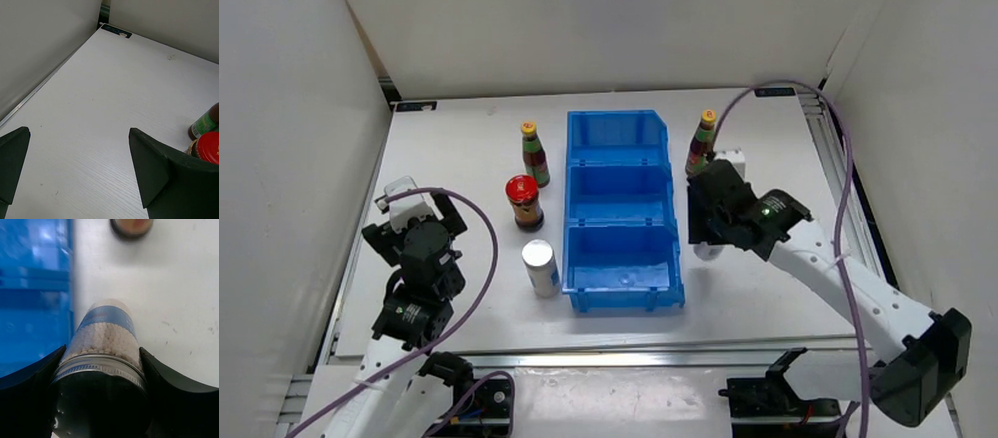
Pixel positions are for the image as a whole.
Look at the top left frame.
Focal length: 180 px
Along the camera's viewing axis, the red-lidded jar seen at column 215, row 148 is 25.6 cm out.
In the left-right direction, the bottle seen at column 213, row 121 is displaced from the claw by 25.5 cm to the right.
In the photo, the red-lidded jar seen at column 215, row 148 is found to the right of the gripper.
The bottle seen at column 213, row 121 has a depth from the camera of 34.5 cm.
